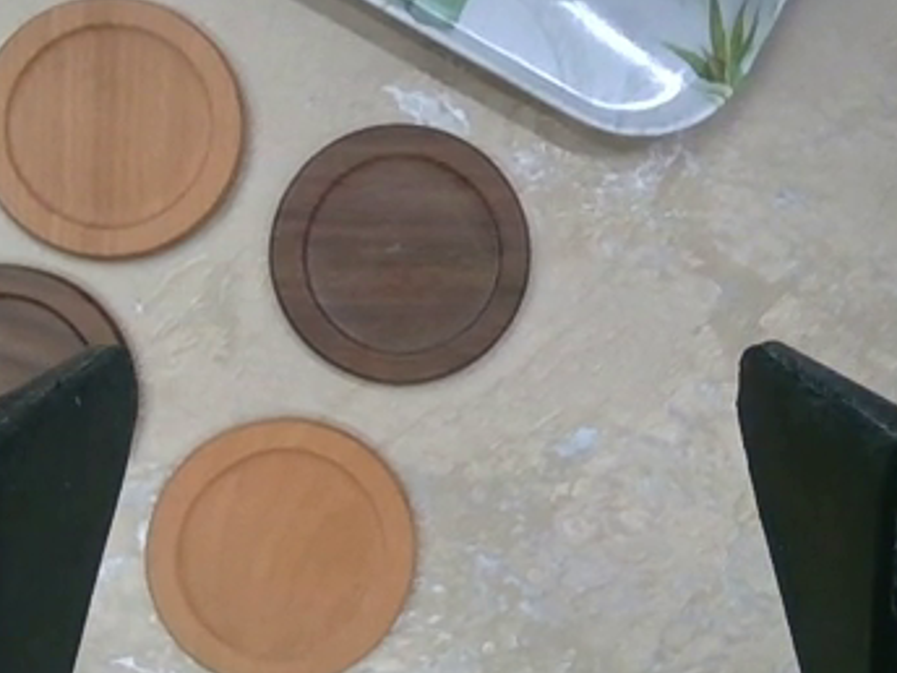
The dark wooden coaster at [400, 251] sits 8.2 inches from the gripper's fingertips.
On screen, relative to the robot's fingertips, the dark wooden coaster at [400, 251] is higher.
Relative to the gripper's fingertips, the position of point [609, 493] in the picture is lower.
